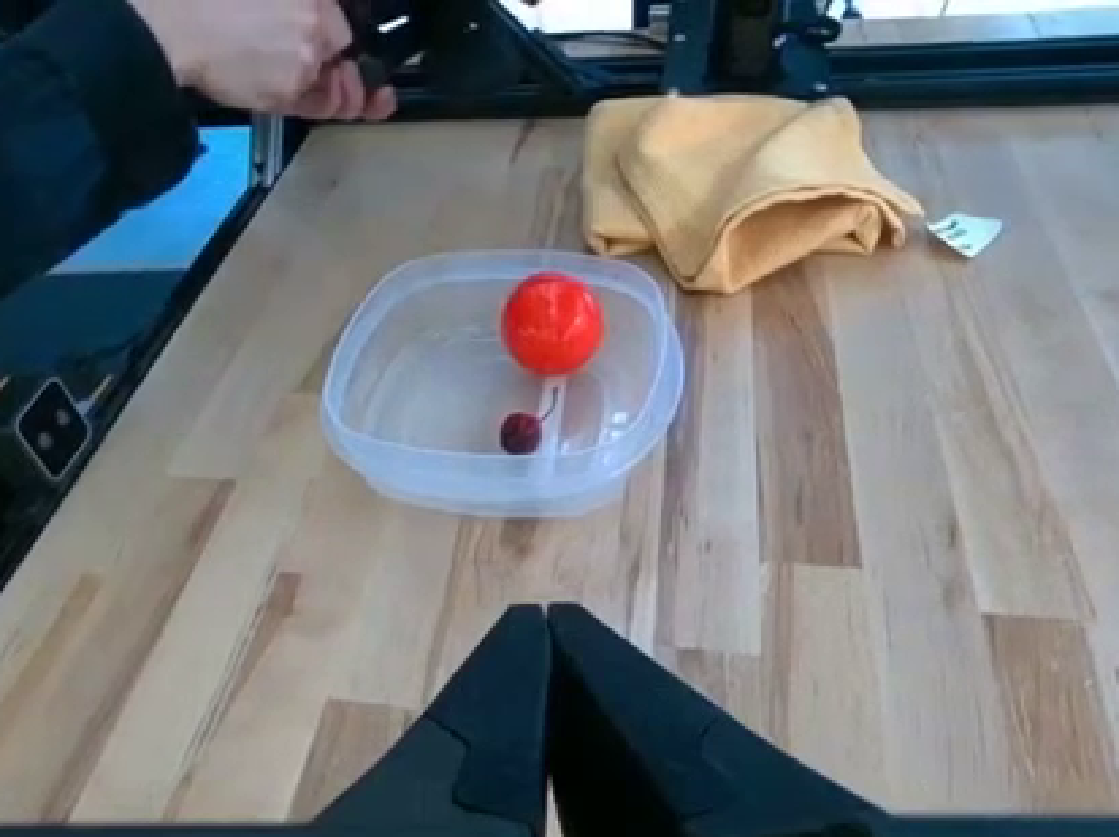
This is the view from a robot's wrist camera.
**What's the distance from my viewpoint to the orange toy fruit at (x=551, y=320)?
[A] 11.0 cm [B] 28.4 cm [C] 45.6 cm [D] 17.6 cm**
C

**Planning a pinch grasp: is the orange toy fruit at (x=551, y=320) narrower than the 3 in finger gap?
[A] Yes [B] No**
A

